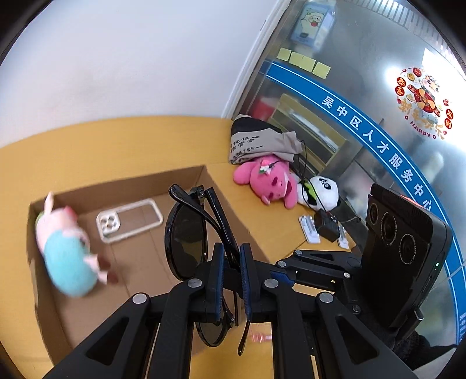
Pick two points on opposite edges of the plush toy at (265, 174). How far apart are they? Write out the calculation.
True span ≈ 22.0 cm
Edge pixels: (247, 161), (297, 197)
Span in pixels = √((297 - 247)² + (197 - 161)²) = 62 px
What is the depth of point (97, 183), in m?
0.284
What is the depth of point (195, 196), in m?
0.124
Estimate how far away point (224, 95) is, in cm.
85.1
